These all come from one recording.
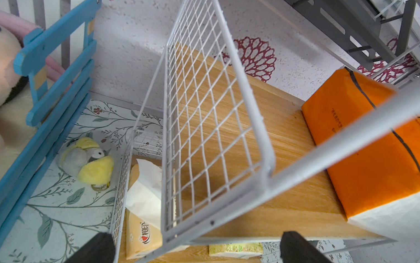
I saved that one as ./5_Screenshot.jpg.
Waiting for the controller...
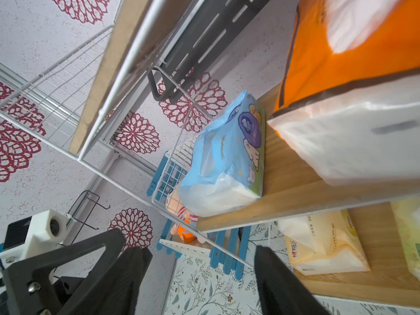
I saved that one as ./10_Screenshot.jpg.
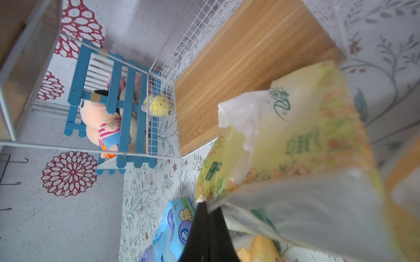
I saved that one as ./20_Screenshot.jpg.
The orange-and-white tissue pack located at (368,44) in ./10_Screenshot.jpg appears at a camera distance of 0.090 metres.
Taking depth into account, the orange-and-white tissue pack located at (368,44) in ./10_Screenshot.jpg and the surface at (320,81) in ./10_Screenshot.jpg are 0.022 metres apart.
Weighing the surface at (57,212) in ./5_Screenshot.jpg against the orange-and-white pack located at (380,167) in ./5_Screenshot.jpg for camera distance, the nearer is the orange-and-white pack located at (380,167) in ./5_Screenshot.jpg.
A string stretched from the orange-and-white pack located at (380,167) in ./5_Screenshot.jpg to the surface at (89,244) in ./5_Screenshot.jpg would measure 0.210 metres.
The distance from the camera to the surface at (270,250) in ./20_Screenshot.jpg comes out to 0.156 metres.
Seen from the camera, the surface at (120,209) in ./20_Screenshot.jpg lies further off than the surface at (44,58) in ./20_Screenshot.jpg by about 0.450 metres.
